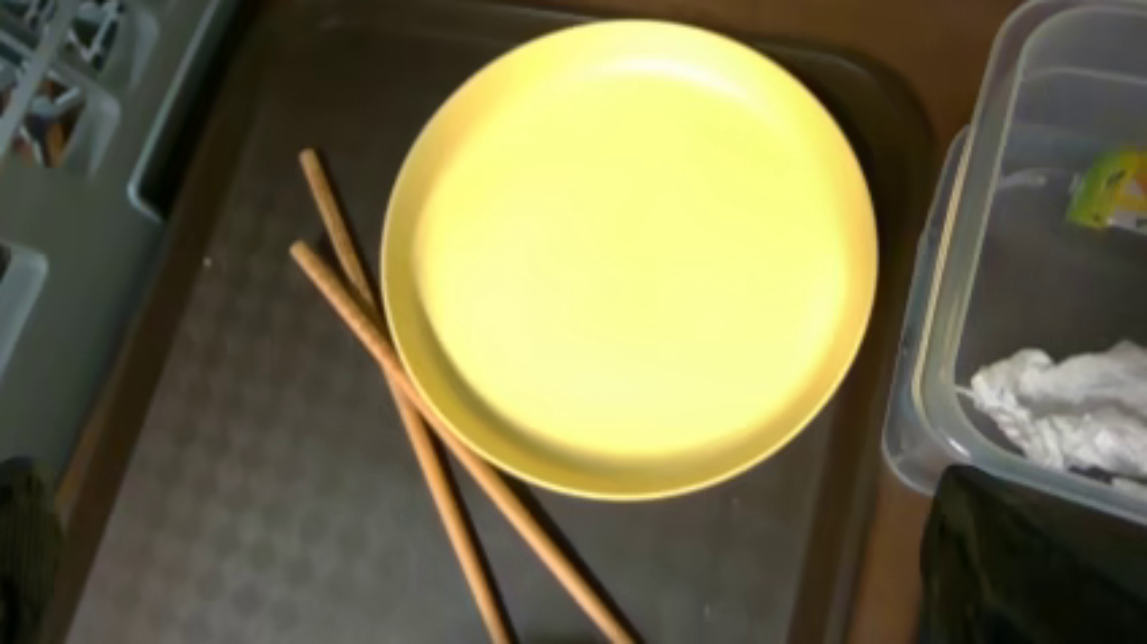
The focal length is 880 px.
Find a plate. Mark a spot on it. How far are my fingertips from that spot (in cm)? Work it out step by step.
Where the fingertips would meet: at (477, 540), depth: about 9.5 cm
Plate: at (628, 258), depth: about 34.7 cm
Forward = object depth - fingertip depth = 34.7 - 9.5 = 25.2 cm
Right of the fingertips: about 5.9 cm
Down from the fingertips: about -1.9 cm
Straight-line distance = sqrt(forward^2 + right^2 + down^2) = sqrt(25.2^2 + 5.9^2 + (-1.9)^2) = 26.0 cm
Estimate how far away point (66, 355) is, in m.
0.374
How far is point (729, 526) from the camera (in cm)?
31.2
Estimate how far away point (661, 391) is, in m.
0.329
